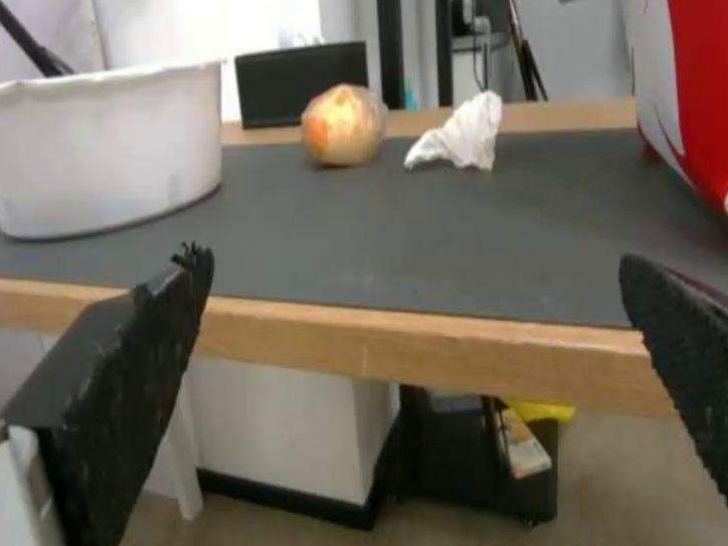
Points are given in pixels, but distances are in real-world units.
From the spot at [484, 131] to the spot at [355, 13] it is 678 mm.
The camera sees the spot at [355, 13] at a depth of 1052 mm.
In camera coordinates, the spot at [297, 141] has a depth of 735 mm.
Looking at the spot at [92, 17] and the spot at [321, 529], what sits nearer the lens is the spot at [92, 17].
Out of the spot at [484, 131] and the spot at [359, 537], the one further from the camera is the spot at [359, 537].
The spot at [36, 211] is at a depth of 404 mm.
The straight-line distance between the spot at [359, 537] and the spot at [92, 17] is 1075 mm.
